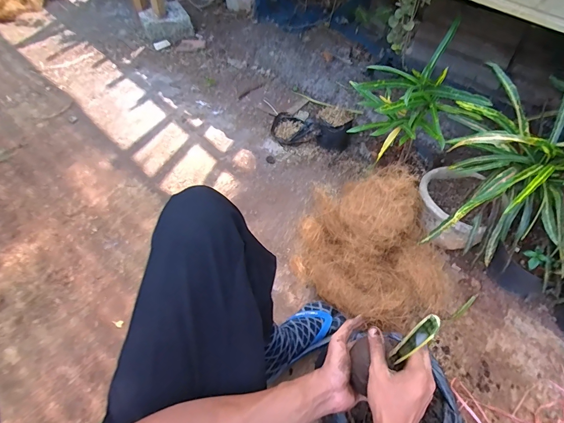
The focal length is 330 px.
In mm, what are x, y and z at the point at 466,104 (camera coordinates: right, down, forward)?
(394, -228, 687)

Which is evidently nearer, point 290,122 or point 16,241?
point 16,241

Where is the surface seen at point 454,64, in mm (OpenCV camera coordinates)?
(668, -565, 1245)

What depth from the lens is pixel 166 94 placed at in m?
1.315

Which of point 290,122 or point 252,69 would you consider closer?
point 290,122

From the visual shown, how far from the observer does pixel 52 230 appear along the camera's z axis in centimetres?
94.3

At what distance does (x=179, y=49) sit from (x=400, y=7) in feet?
3.704

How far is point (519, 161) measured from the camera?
25.83 inches

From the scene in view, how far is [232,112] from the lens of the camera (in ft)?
4.116

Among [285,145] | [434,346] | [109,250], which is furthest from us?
[285,145]

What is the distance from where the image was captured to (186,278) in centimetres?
39.5

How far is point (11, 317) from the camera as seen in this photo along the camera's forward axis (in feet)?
2.645

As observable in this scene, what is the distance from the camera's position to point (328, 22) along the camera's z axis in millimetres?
1587

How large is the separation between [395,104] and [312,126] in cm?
39.9

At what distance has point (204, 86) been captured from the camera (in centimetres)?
135.3

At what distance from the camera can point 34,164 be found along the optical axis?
1091 millimetres

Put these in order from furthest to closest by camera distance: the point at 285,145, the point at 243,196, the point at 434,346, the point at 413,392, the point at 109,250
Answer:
1. the point at 285,145
2. the point at 243,196
3. the point at 109,250
4. the point at 434,346
5. the point at 413,392

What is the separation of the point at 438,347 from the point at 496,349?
0.139 m

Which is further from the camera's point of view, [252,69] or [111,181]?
[252,69]

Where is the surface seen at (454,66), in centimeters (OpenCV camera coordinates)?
(66.9, -56.1, 124.8)

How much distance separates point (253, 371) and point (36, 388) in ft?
1.914

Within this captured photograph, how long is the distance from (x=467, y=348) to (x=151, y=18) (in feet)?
5.782

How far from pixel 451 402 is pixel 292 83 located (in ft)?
3.863
